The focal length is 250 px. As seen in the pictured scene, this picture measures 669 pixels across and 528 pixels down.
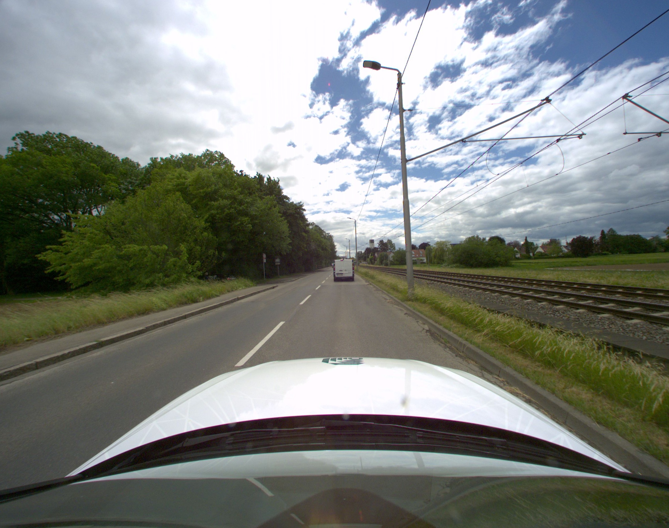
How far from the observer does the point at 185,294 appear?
1160 centimetres

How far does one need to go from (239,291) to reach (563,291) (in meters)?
16.2

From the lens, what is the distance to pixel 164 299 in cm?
1050

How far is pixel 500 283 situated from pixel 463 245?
190 ft

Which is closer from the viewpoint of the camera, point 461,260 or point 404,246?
point 404,246

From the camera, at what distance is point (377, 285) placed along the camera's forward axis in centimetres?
1597

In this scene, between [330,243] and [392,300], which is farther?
[330,243]

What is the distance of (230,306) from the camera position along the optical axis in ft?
35.6

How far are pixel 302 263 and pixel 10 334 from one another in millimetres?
47255

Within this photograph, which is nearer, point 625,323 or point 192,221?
point 625,323

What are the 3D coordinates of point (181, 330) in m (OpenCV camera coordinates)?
(-4.17, 1.79, 6.63)

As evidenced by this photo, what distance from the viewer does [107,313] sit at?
796 cm

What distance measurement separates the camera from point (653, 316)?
5.69m

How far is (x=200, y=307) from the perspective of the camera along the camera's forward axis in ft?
32.3

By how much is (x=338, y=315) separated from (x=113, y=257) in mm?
15432

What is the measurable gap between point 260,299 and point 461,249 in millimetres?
63365

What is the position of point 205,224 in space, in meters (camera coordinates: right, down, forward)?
(-11.23, -3.15, 21.07)

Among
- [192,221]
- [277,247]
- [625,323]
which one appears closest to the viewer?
[625,323]

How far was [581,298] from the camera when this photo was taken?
9011 mm

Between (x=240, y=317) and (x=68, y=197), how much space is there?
130 feet

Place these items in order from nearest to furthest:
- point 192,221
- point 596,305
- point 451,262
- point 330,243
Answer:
point 596,305 → point 192,221 → point 330,243 → point 451,262

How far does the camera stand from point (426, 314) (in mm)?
6729

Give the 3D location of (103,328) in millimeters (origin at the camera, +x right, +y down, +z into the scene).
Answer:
(-6547, 1820, 6946)
